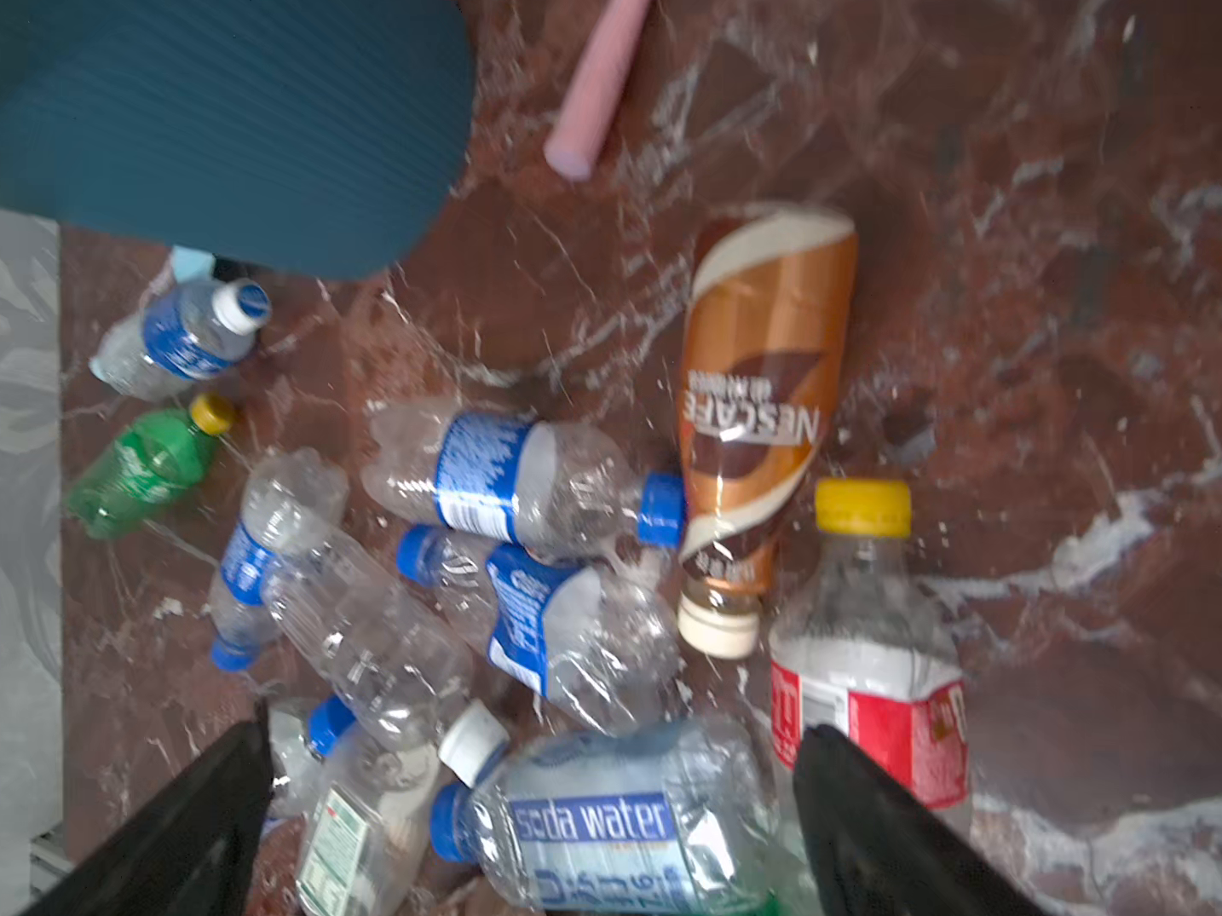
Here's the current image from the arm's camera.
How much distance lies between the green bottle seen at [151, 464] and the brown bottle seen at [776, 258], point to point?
45.6cm
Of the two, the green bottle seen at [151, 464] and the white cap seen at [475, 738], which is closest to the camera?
The white cap
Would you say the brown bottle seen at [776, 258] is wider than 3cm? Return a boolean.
True
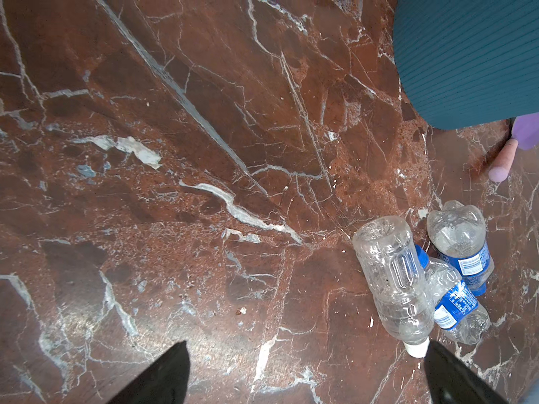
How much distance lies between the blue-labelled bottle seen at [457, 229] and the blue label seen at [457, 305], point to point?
9.8cm
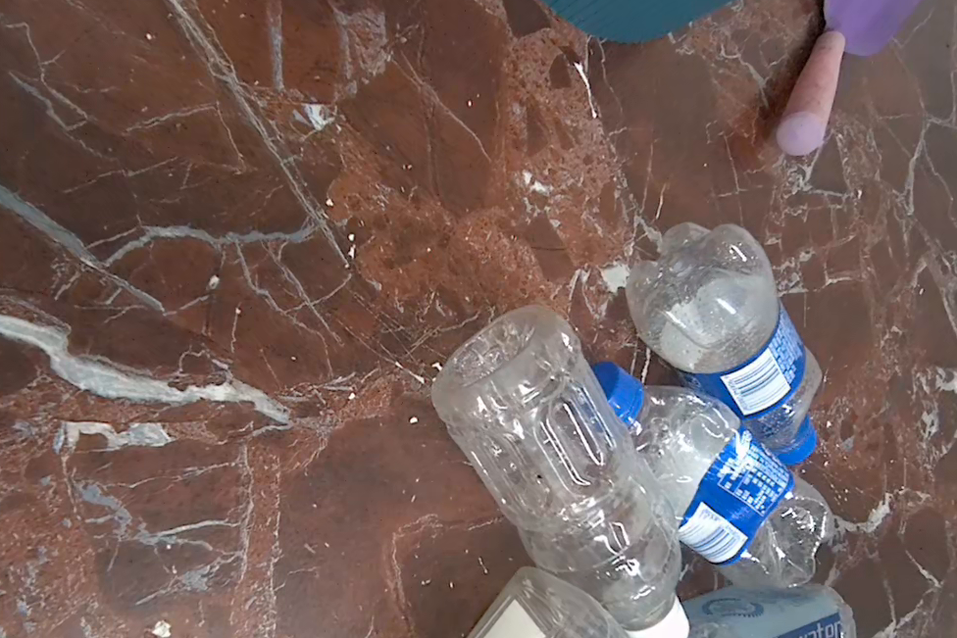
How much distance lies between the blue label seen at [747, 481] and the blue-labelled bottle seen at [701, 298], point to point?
9.2cm
